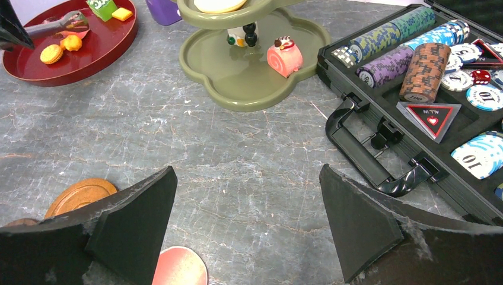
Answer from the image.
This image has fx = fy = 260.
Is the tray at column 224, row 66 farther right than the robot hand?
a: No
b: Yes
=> a
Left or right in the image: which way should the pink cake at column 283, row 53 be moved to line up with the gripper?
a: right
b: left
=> b
